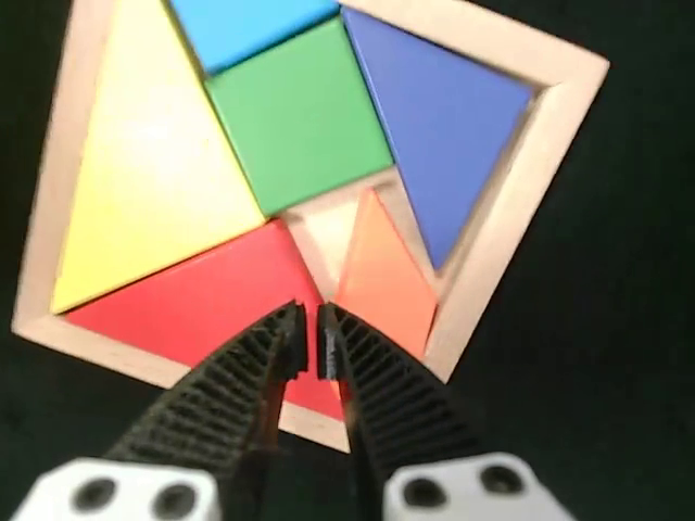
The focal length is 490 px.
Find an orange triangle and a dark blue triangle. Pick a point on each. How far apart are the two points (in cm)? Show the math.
Orange triangle: at (382, 282), depth ≈ 13.4 cm
Dark blue triangle: at (445, 119), depth ≈ 11.9 cm
Offset across the image ≈ 4.2 cm
Depth offset = 13.4 − 11.9 = 1.5 cm
Total distance = √(offset across the image² + depth offset²) = √(4.2² + 1.5²) = 4.5 cm
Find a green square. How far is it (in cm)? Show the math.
Location: (298, 115)
Edges: (271, 48), (329, 189)
Size in the image = √((329 − 271)² + (189 − 48)²) = 152 px
Actual size ≈ 3.6 cm
Depth = focal length × actual size ÷ size in the image = 490 × 3.6 ÷ 152 = 11.6 cm
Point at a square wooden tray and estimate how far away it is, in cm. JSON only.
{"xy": [565, 81], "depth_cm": 11.2}
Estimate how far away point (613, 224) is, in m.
0.127
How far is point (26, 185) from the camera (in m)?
0.133
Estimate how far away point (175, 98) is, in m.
0.120
